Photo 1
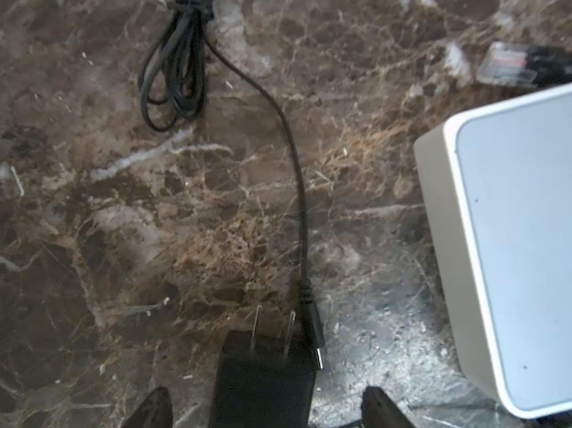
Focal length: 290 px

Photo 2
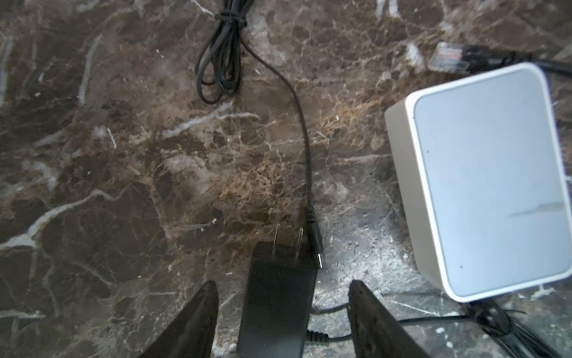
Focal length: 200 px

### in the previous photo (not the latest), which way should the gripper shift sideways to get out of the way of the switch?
Left.

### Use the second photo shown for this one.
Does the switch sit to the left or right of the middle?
Right.

